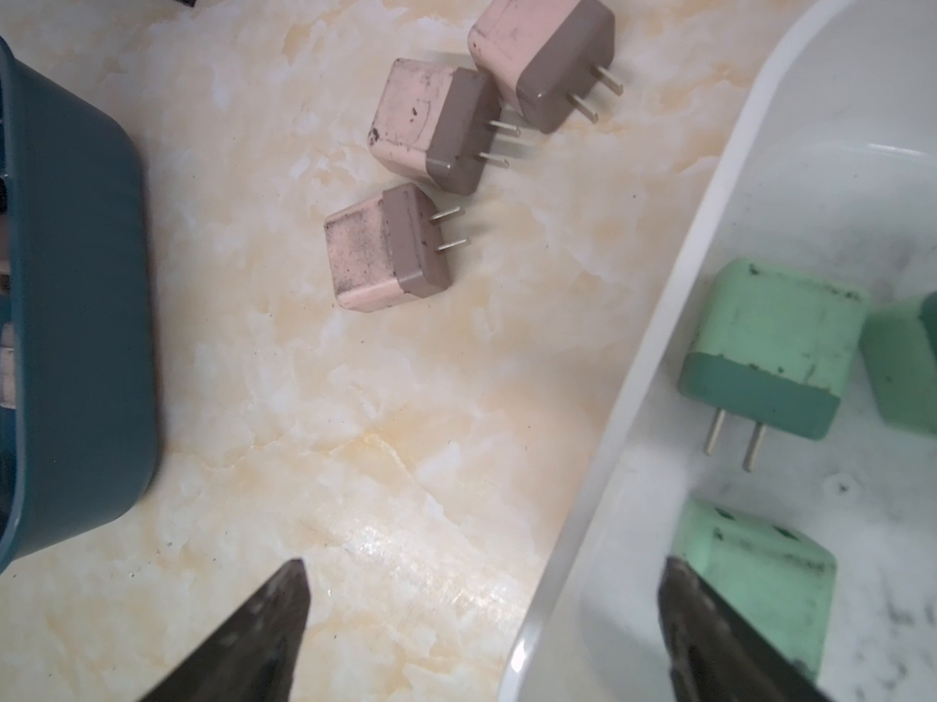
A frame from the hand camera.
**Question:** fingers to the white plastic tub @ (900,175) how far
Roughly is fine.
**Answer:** Roughly 19 cm.

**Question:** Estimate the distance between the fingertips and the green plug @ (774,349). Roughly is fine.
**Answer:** About 11 cm from the green plug @ (774,349).

